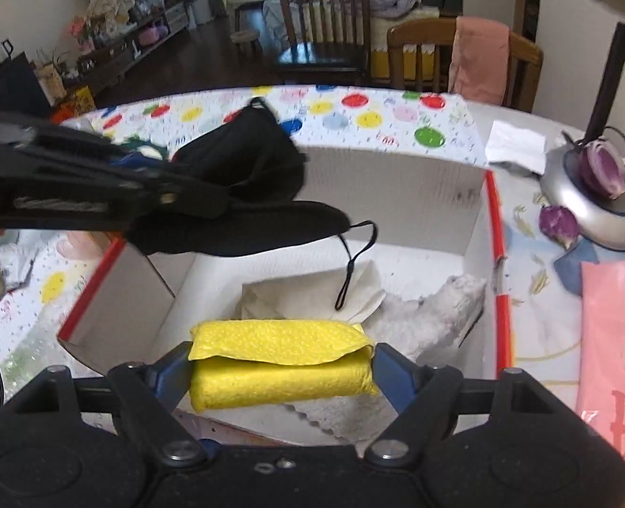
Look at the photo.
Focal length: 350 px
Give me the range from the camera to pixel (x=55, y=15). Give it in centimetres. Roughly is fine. 197cm.
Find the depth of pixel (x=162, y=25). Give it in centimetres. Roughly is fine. 317cm.
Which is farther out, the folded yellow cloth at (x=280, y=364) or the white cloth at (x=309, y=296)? The white cloth.
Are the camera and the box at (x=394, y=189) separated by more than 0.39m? No.
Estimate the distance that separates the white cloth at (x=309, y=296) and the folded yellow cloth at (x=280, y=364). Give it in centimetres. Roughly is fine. 14cm.
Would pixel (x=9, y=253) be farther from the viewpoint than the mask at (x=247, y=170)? Yes.
